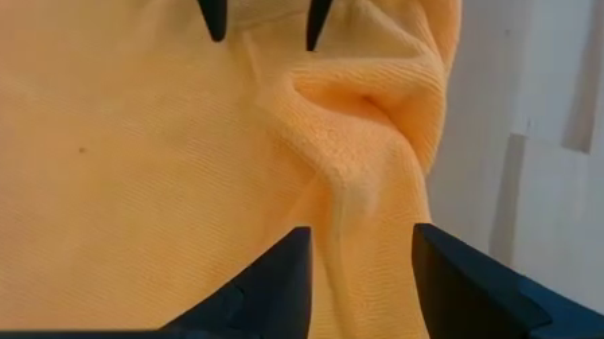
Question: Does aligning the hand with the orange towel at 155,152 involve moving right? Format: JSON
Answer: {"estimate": false}

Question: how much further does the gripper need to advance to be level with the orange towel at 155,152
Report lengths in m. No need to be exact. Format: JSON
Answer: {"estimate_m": 0.12}

